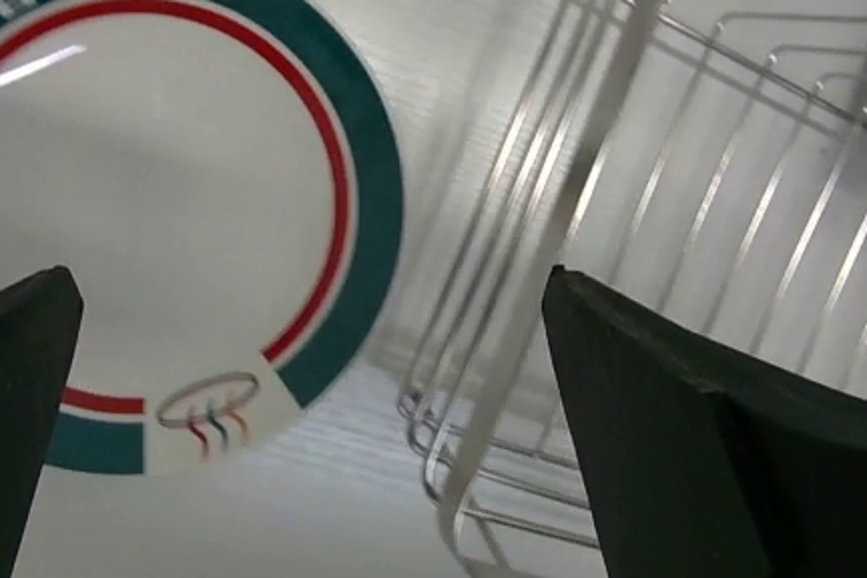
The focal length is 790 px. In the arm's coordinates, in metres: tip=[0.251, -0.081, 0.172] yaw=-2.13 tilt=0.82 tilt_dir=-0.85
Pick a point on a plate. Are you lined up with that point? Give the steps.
Plate: at (127, 109)
Where the gripper would land if lowered vertically: (201, 199)
Gap right in the picture ≈ -0.027 m
Gap up in the picture ≈ 0.035 m
Picture right, in the arm's axes = (cos(yaw), sin(yaw)) = (cos(-2.13), sin(-2.13)) = (-0.531, -0.848)
Picture up, in the arm's axes = (-sin(yaw), cos(yaw)) = (0.848, -0.531)
Move = gap right × picture right + gap up × picture up = -0.027 × (-0.531, -0.848) + 0.035 × (0.848, -0.531) = (0.044, 0.004) m
Goal = tip + move = (0.251, -0.081) + (0.044, 0.004) = (0.295, -0.077) m
Length of the move = √(0.044² + 0.004²) = 0.044 m
Lined up (within 0.02 m)? 0.044 ≥ 0.02, so no
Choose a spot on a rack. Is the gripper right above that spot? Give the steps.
Rack: at (703, 153)
Where the gripper would land if lowered vertically: (201, 199)
Gap right in the picture ≈ 0.232 m
Gap up in the picture ≈ 0.012 m
Picture right, in the arm's axes = (cos(yaw), sin(yaw)) = (cos(-2.13), sin(-2.13)) = (-0.531, -0.848)
Picture up, in the arm's axes = (-sin(yaw), cos(yaw)) = (0.848, -0.531)
Move = gap right × picture right + gap up × picture up = 0.232 × (-0.531, -0.848) + 0.012 × (0.848, -0.531) = (-0.113, -0.203) m
Goal = tip + move = (0.251, -0.081) + (-0.113, -0.203) = (0.138, -0.284) m
Length of the move = √((-0.113)² + (-0.203)²) = 0.232 m
Lined up (within 0.02 m)? 0.232 ≥ 0.02, so no
